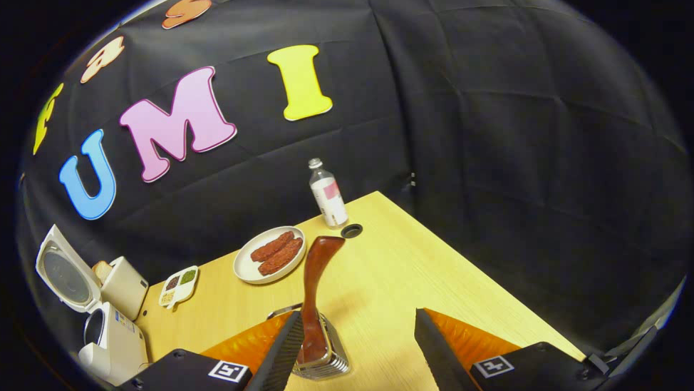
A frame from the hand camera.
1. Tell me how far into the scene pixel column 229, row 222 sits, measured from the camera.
69.5 cm
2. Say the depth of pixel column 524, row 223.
54.7 cm
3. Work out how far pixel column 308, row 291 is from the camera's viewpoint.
21.7 cm
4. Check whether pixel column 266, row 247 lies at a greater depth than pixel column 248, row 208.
No
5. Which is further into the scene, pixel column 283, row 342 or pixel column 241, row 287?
Pixel column 241, row 287
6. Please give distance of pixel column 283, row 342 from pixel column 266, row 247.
51.3 cm
